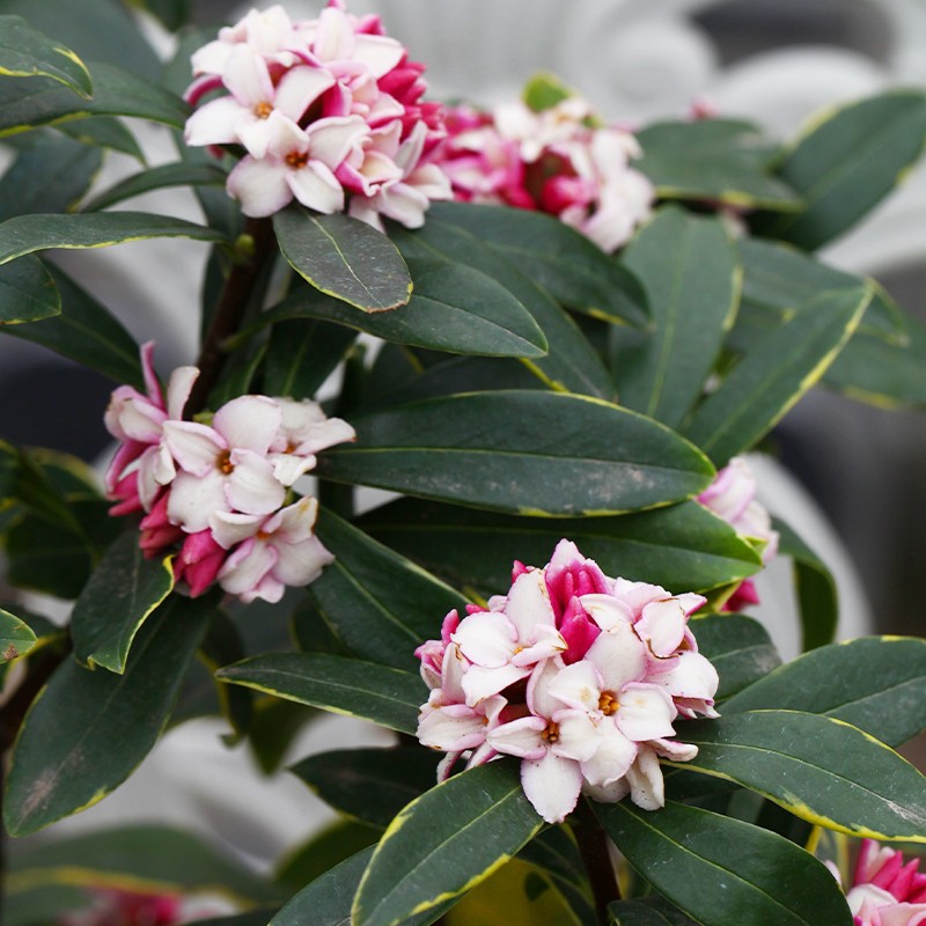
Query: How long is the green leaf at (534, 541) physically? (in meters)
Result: 0.071 m.
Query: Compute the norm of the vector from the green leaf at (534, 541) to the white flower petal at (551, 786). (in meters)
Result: 0.065 m.
